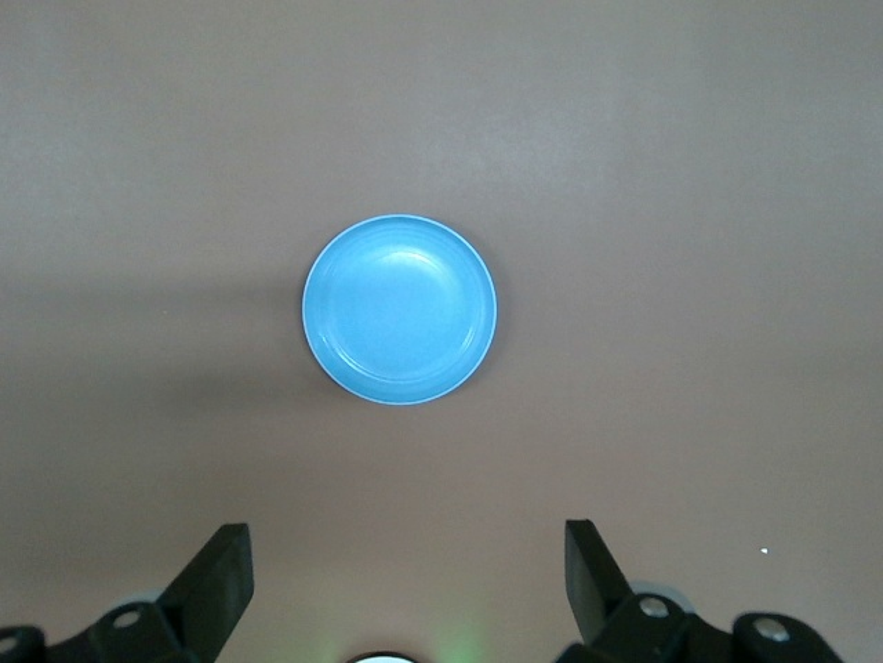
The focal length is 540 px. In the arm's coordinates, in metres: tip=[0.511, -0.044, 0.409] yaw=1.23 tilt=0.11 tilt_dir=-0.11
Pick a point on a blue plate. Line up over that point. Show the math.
Blue plate: pixel (400, 310)
Where the gripper would land: (420, 304)
Error right in the image ≈ -0.020 m
Error up in the image ≈ -0.005 m
Image right, in the arm's axes = (cos(yaw), sin(yaw)) = (cos(1.23), sin(1.23)) = (0.334, 0.942)
Image up, in the arm's axes = (-sin(yaw), cos(yaw)) = (-0.942, 0.334)
Move = error right × image right + error up × image up = -0.020 × (0.334, 0.942) + (-0.005) × (-0.942, 0.334) = (-0.002, -0.021) m
Goal = tip + move = (0.511, -0.044) + (-0.002, -0.021) = (0.509, -0.065) m
Length of the move = √((-0.002)² + (-0.021)²) = 0.021 m
Lined up before the move (within 0.02 m)? 0.021 ≥ 0.02, so no
